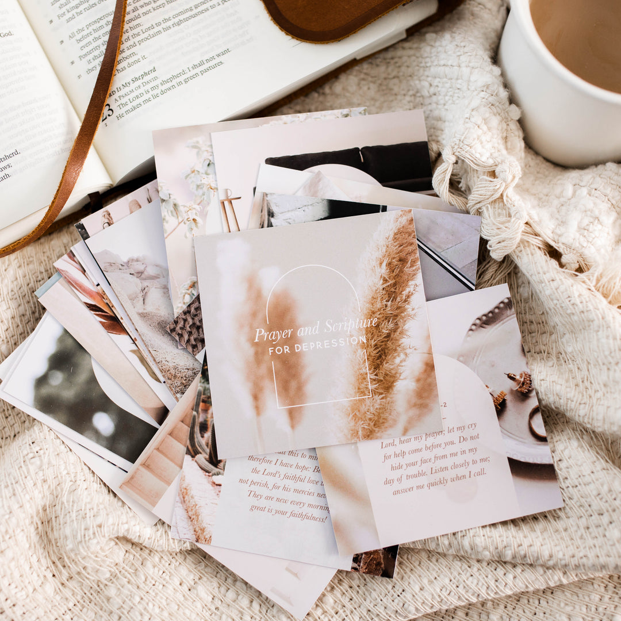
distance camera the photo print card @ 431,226 30 cm
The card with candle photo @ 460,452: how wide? 10 cm
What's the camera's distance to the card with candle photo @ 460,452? 29 cm
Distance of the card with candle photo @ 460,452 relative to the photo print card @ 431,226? 10 cm
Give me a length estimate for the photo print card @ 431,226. 14 cm
